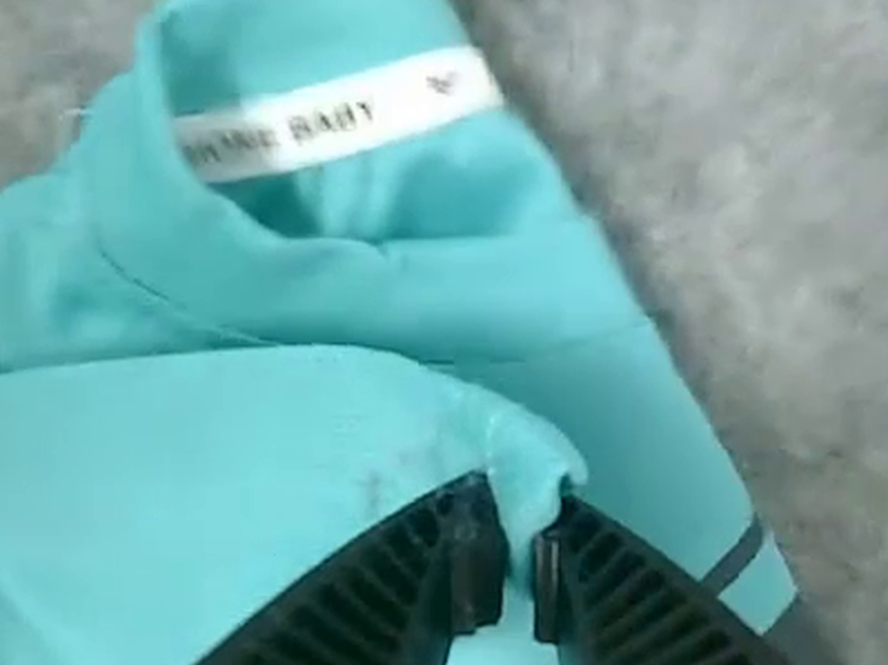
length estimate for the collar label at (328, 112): 5 cm
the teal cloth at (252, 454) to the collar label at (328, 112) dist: 5 cm
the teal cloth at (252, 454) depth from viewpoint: 15 cm
